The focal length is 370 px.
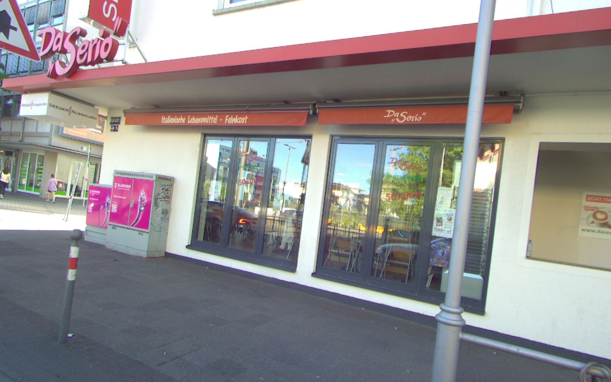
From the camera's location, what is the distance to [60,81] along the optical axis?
300 inches

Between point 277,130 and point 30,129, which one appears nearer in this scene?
point 277,130

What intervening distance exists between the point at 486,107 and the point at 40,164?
32222 mm

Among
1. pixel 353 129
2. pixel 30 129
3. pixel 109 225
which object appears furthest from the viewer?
pixel 30 129

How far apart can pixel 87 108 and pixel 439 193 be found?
8.49m

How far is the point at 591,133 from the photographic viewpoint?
15.8ft

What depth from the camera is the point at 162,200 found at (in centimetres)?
788

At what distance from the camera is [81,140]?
2532cm

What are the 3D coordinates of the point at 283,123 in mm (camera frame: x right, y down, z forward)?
(-391, -1117, 6523)

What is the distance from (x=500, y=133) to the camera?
531 cm

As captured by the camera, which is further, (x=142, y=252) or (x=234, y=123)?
(x=142, y=252)

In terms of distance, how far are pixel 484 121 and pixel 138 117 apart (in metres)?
7.94

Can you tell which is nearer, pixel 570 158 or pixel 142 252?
pixel 570 158

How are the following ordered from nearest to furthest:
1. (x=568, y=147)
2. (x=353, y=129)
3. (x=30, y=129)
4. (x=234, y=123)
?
(x=568, y=147)
(x=353, y=129)
(x=234, y=123)
(x=30, y=129)

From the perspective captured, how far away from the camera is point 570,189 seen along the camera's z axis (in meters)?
6.55

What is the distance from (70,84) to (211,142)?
3070 mm

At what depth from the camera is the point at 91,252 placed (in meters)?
7.71

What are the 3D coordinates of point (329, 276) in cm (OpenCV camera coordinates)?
(40, 140, 629)

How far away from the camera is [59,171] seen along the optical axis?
27996 millimetres

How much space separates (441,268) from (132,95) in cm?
684

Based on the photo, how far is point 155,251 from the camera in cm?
781

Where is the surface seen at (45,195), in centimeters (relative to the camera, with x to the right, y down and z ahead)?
(-1563, 25, 2192)

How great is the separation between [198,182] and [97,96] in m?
3.10
